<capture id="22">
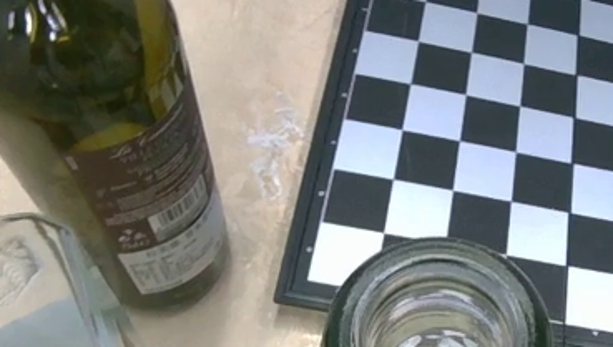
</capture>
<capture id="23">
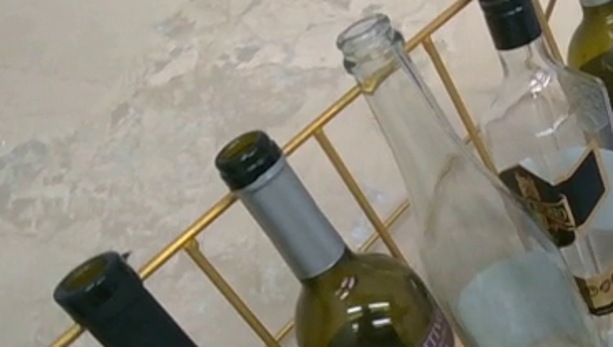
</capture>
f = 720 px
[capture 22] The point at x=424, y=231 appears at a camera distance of 40.3 centimetres.
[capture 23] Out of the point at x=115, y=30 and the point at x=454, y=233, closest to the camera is the point at x=454, y=233.
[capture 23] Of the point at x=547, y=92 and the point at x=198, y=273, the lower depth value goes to the point at x=547, y=92.
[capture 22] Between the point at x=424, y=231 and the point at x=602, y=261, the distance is 10.6 centimetres.
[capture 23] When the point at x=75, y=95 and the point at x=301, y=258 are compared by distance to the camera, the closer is the point at x=301, y=258.
